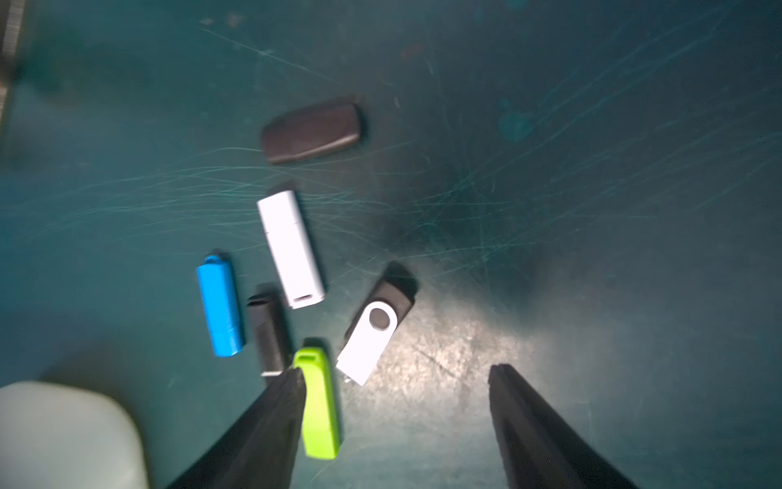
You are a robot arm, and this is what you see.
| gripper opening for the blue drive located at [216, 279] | 1.9 centimetres. |
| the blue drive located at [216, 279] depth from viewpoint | 15.8 centimetres. |
